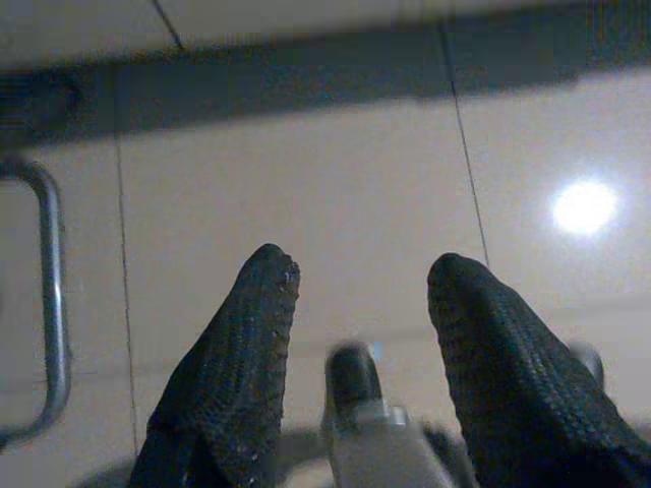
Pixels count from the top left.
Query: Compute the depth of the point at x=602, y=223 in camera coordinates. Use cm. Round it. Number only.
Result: 63
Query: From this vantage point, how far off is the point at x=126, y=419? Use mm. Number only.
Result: 601
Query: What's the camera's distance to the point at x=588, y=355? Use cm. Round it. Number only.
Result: 61
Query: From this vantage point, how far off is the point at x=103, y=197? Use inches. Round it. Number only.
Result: 26
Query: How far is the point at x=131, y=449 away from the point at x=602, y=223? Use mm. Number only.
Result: 785
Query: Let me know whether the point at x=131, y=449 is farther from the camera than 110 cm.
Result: No.
